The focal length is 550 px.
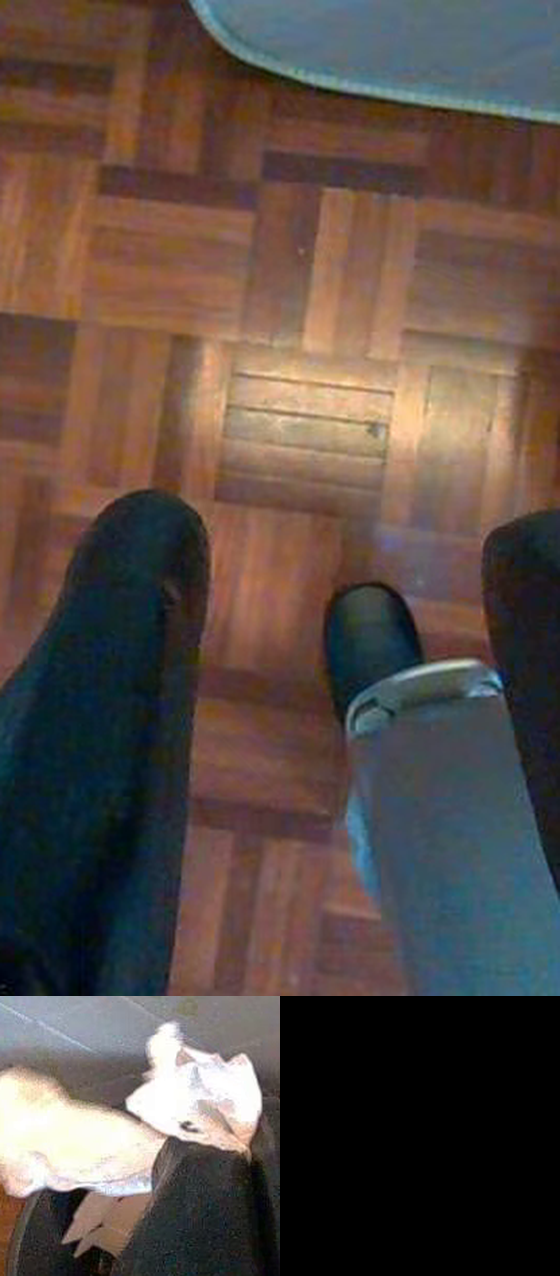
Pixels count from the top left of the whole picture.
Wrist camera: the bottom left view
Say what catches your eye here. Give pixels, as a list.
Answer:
- crumpled white tissue (105, 1121)

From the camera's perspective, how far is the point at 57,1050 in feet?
1.833

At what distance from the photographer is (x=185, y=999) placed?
0.407m

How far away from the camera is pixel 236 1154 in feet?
0.259

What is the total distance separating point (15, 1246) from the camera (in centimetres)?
45.1

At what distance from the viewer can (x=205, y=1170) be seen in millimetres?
71

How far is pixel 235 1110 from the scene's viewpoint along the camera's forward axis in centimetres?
9.2

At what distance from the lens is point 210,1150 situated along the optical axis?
0.078m

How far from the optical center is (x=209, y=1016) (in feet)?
1.399

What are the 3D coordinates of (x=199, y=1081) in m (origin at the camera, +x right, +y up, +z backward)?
(0.011, 0.010, -0.096)
